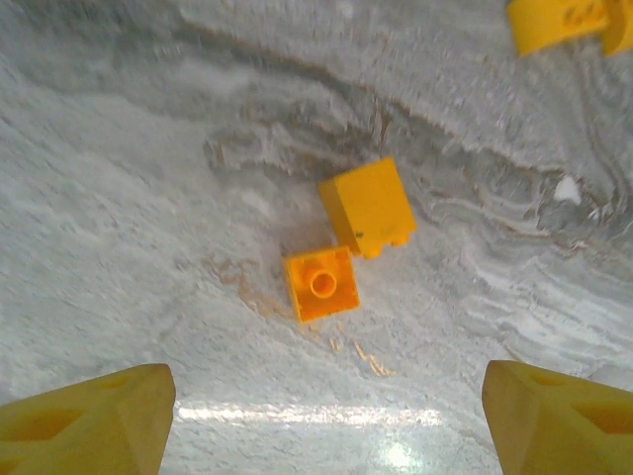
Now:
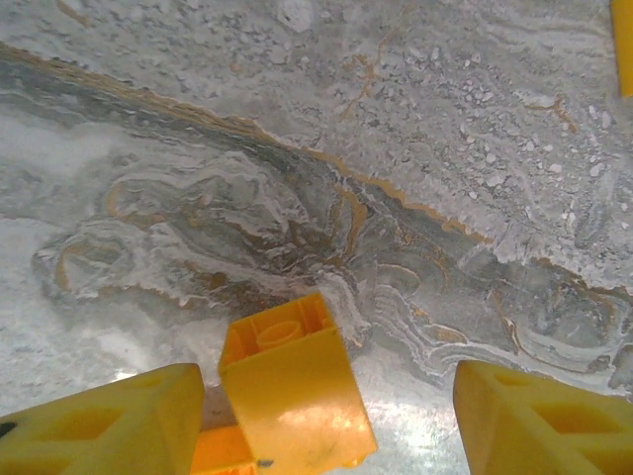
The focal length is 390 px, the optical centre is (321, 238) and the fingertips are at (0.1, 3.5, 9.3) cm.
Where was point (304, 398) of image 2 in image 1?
[379, 197]
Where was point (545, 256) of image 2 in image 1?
[490, 147]
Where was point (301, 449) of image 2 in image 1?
[378, 226]
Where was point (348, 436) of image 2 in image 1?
[402, 218]
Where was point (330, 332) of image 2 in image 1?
[391, 161]
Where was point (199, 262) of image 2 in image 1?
[298, 147]
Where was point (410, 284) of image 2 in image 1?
[417, 163]
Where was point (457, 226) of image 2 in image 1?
[440, 128]
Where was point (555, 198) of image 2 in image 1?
[491, 112]
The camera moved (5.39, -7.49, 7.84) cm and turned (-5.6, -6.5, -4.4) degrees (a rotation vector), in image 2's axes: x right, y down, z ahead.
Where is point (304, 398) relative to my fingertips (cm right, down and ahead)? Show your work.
Same point in image 1: (379, 197)
Lens distortion: small
With the camera's turn undone = (379, 197) rotated by (5.6, 6.5, 4.4) degrees = (431, 163)
Parallax in y = 163 - 398 = -235 px
Pixels from centre = 163 - 238 = -75 px
Depth = (focal length * move down - pixels from centre * move ahead) / parallax = (390 * (-7.49) - (-75) * 7.84) / (-235) = (-2921.1 - (-588)) / (-235) = -2333.1 / (-235) = 9.9 cm
Right of the camera = (x - centre x) * depth / focal length = (304 - 321) * 9.9 / 390 = -0.4 cm
Down from the camera = (y - centre y) * depth / focal length = (398 - 238) * 9.9 / 390 = 4.1 cm
Offset = (right, down, depth) - fingertips = (-0.4, 4.1, 9.9) - (0.1, 3.5, 9.3) = (-0.5, 0.6, 0.6) cm
Would the fingertips close on that exact spot? yes
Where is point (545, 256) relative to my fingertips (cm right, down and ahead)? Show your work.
Same point in image 1: (490, 147)
Lens distortion: small
With the camera's turn undone = (490, 147) rotated by (5.6, 6.5, 4.4) degrees = (560, 115)
Parallax in y = 115 - 256 = -141 px
Pixels from centre = 115 - 238 = -123 px
Depth = (focal length * move down - pixels from centre * move ahead) / parallax = (390 * (-7.49) - (-123) * 7.84) / (-141) = (-2921.1 - (-964.32)) / (-141) = -1956.78 / (-141) = 13.9 cm
Right of the camera = (x - centre x) * depth / focal length = (545 - 321) * 13.9 / 390 = 8.0 cm
Down from the camera = (y - centre y) * depth / focal length = (256 - 238) * 13.9 / 390 = 0.6 cm
Offset = (right, down, depth) - fingertips = (8.0, 0.6, 13.9) - (0.1, 3.5, 9.3) = (7.9, -2.9, 4.6) cm
Would the fingertips close on that exact spot? no
